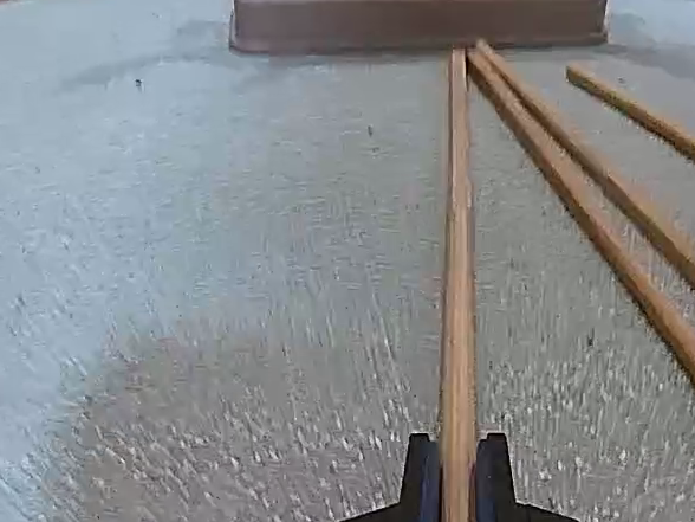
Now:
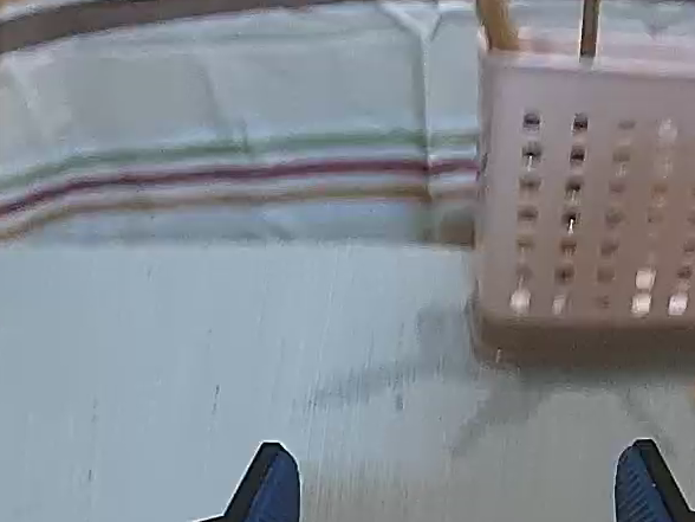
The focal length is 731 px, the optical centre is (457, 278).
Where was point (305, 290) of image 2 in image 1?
[74, 23]
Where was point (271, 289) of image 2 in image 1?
[41, 26]
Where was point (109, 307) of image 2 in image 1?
out of view
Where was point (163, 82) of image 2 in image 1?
out of view
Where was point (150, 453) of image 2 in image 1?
out of view
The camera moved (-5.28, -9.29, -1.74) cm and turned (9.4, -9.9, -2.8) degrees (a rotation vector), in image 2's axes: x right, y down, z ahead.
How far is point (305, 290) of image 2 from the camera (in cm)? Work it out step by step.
In image 1: (74, 23)
Lens distortion: too large to triangulate
Depth ~ 40.1 cm
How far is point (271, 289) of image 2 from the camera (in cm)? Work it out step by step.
In image 1: (41, 26)
Lens distortion: too large to triangulate
Depth ~ 40.0 cm
